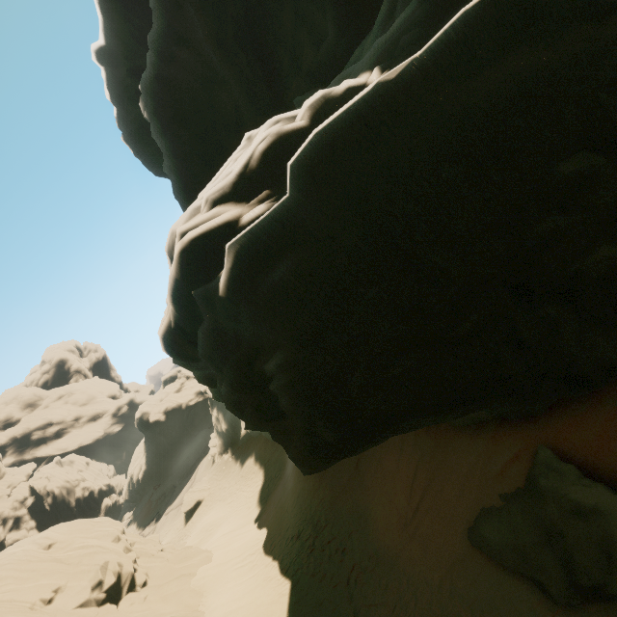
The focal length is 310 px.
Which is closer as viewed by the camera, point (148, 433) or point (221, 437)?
point (221, 437)

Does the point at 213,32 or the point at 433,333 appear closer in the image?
the point at 433,333

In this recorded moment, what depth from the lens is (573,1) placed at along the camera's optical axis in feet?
10.9

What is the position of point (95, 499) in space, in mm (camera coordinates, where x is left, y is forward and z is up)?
(39147, 56812, -35242)

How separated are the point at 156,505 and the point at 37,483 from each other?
24.3 m

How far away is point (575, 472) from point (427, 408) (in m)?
3.33

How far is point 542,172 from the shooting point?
4.29 m

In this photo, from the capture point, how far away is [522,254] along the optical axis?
470 centimetres

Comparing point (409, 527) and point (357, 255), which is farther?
point (409, 527)

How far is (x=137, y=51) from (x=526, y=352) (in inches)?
2024

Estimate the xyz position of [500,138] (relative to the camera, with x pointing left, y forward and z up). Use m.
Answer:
(-2.59, 4.15, 2.29)

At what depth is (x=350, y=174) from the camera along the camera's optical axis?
435 cm

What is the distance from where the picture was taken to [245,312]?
209 inches

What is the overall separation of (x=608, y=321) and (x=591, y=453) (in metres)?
2.81

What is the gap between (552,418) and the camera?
22.5 ft

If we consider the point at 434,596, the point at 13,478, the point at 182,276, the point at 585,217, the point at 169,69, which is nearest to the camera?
the point at 585,217

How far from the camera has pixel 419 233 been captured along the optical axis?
454 centimetres

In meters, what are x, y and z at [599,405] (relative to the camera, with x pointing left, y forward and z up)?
(-6.07, 6.45, -2.02)

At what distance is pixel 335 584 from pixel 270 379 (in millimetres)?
9530

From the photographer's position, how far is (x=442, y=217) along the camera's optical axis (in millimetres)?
4473

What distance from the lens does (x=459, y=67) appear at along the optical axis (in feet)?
11.4

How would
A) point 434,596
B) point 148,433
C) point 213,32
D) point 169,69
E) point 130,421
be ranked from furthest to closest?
point 130,421 → point 148,433 → point 169,69 → point 213,32 → point 434,596

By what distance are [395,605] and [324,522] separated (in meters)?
4.64
